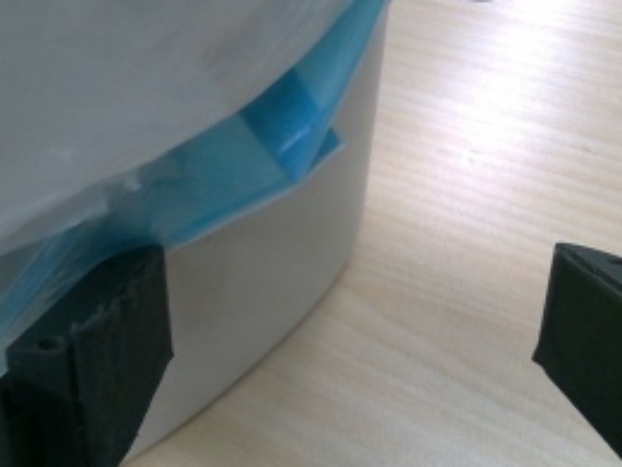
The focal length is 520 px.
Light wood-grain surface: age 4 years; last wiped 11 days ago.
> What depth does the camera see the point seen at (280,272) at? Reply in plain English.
Looks like 6.3 inches.
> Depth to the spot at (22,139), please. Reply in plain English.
Roughly 2.8 inches from the viewpoint.
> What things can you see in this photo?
A pale curved object with a blue and clear plastic film on it, two black gripper fingers, and a light wood-grain surface.
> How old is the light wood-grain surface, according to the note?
4 years
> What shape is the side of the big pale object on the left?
Smoothly curved and rounded
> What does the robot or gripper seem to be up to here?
Probably reaching for the plastic film
